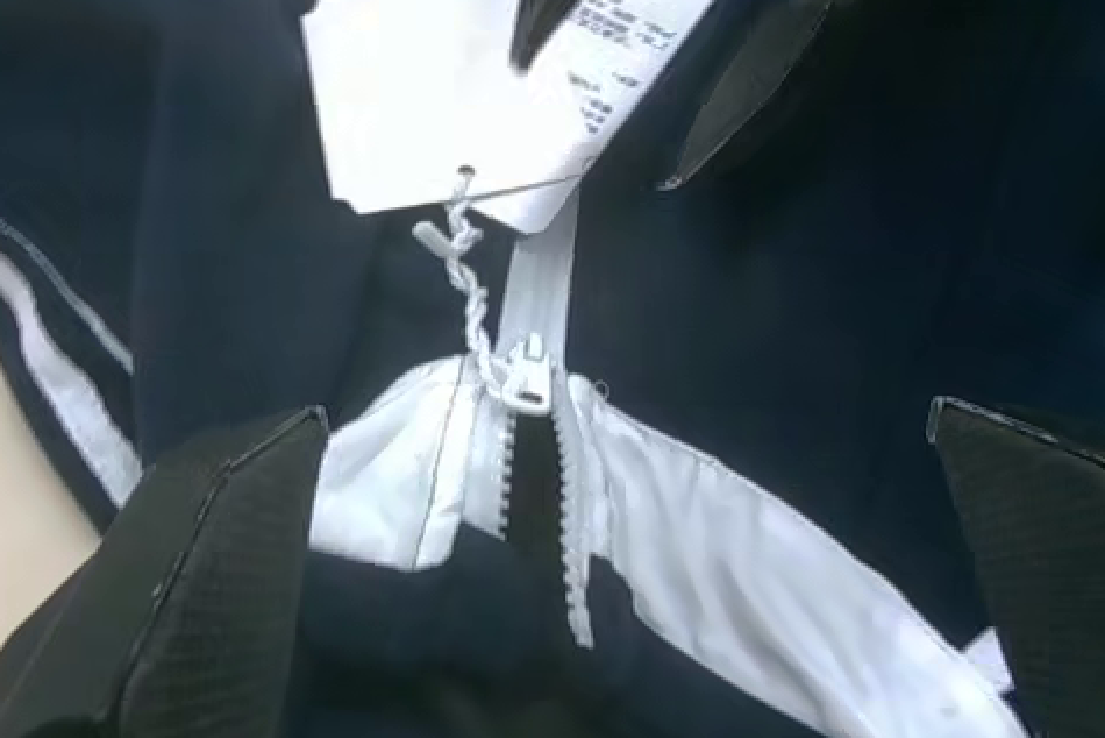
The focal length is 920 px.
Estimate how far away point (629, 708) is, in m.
0.16
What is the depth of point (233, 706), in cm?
7.1
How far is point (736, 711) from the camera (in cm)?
16.5
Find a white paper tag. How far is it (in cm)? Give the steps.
Position in the image: (417, 110)
Endpoints: (318, 120), (667, 62)
Size in the image = √((667 - 318)² + (120 - 62)²) = 354 px
True size ≈ 9.7 cm
Distance = focal length · true size / size in the image = 920 · 9.7 / 354 = 25.2 cm
